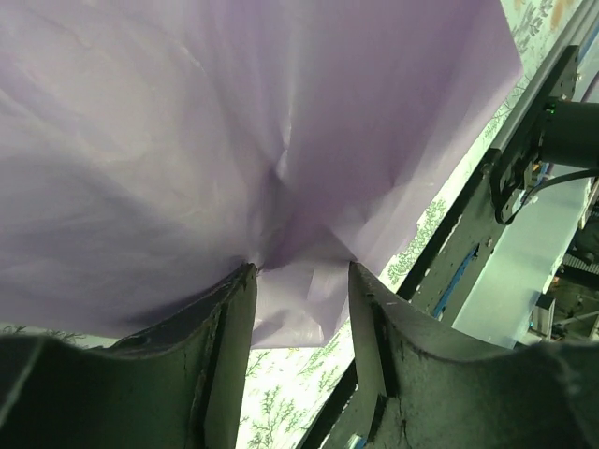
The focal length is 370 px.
Report the depth value at pixel (327,152). I need it in meters. Round it.
Answer:
0.15 meters or so.
What is the Euclidean distance between pixel (328,81) and pixel (533,229)? I need it in meters. Round it.
Answer:
That's roughly 0.50 meters.
In this image, is pixel (64,301) over 0.26 meters away from the camera? Yes or no?
Answer:
no
